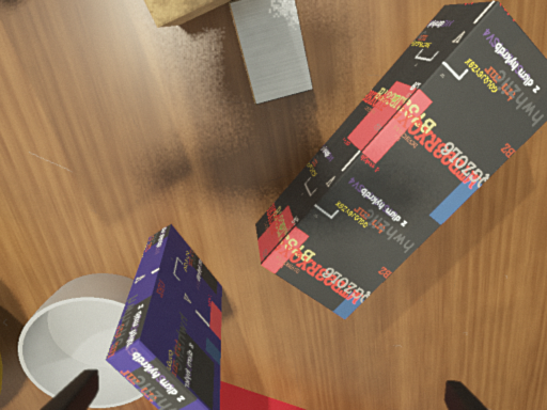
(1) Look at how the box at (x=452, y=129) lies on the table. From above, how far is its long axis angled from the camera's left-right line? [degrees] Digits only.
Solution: 50
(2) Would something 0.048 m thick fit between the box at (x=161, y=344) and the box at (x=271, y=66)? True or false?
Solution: true
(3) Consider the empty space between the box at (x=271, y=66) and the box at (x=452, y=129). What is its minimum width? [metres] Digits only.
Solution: 0.029
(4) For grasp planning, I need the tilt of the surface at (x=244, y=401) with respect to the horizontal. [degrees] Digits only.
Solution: 90
